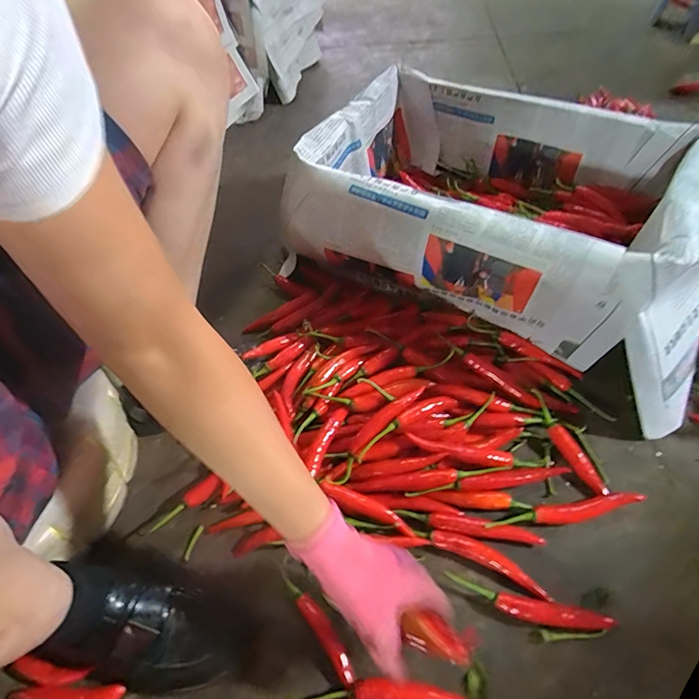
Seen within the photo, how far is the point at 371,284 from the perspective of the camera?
689 mm

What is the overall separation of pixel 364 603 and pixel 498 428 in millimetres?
280

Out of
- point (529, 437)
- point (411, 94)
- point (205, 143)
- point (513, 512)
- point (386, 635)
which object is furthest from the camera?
point (411, 94)

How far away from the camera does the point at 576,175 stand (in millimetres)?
641

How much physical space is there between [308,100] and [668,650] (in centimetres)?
140.9

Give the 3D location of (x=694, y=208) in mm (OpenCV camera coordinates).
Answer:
(368, -150, 452)

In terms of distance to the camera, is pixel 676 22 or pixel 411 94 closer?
pixel 411 94

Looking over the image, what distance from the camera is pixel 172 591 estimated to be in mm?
424

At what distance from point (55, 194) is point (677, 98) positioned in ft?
4.95

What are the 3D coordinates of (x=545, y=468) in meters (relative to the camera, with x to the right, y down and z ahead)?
(0.234, 0.142, 0.504)

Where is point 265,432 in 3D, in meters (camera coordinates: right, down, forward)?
(-0.067, 0.067, 0.346)

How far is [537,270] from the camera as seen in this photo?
0.45 metres

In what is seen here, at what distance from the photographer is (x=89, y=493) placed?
46.5cm

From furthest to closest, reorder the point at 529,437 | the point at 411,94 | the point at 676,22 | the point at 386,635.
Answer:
the point at 676,22
the point at 411,94
the point at 529,437
the point at 386,635

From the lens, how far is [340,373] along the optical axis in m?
0.55

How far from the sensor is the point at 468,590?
0.44 meters

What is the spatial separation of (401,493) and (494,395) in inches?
6.77

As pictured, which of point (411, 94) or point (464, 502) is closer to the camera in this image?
point (464, 502)

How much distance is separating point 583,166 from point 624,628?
1.937 ft

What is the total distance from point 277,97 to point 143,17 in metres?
0.96

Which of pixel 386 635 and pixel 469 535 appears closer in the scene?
pixel 386 635

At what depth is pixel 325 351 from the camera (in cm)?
58.5

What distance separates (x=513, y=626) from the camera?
1.386ft
